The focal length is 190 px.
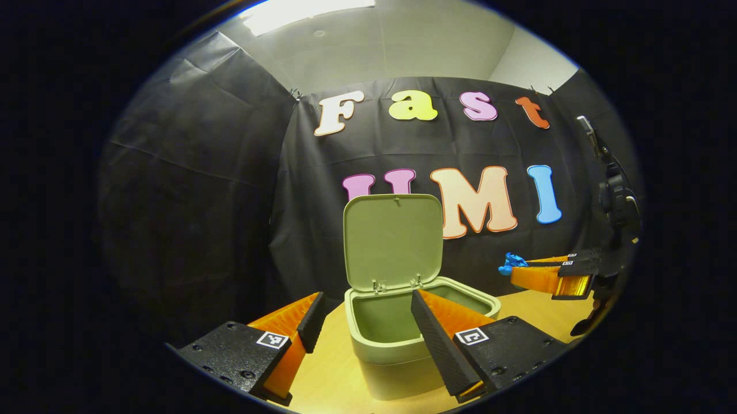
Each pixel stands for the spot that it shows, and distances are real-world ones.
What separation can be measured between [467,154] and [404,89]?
1.685ft

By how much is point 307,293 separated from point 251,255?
13.90 inches

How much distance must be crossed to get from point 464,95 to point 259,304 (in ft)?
4.947

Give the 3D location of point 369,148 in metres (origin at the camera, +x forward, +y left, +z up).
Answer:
(0.744, -0.010, 0.297)

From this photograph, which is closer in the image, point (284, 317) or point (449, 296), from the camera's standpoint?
point (284, 317)

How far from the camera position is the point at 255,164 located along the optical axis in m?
0.652

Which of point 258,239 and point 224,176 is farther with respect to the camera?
point 258,239

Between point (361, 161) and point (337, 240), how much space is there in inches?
15.67

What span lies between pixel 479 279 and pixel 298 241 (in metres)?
0.823

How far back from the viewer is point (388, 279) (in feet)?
1.051

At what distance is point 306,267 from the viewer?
0.799m

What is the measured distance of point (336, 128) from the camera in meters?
0.803

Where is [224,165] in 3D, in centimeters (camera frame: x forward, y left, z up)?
(48.5, 50.5, 17.7)

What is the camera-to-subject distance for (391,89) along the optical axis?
0.772 meters

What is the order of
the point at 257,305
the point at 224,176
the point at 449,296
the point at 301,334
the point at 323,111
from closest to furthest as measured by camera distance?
1. the point at 301,334
2. the point at 449,296
3. the point at 224,176
4. the point at 257,305
5. the point at 323,111

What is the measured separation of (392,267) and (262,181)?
2.257ft

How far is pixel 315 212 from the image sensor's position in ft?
2.629

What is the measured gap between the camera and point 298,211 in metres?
0.825

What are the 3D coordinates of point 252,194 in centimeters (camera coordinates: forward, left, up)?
(64.8, 47.3, 7.2)

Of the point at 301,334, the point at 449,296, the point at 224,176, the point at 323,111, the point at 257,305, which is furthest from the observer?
the point at 323,111

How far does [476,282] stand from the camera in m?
0.608

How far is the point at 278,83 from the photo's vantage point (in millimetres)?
689

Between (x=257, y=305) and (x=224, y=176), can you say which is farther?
(x=257, y=305)
